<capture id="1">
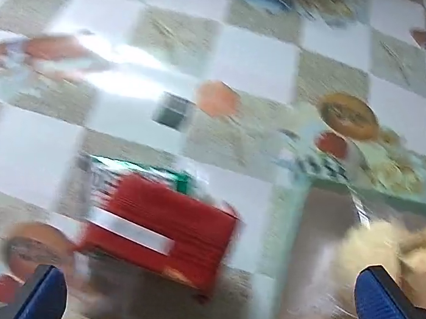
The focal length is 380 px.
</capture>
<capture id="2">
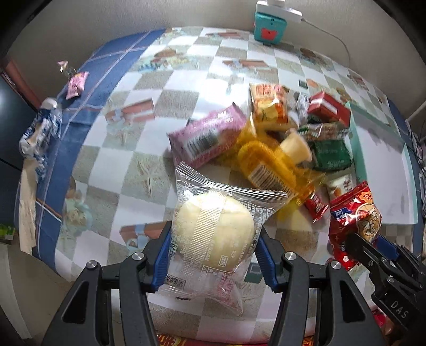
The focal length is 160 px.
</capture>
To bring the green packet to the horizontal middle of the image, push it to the left.
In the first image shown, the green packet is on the left.
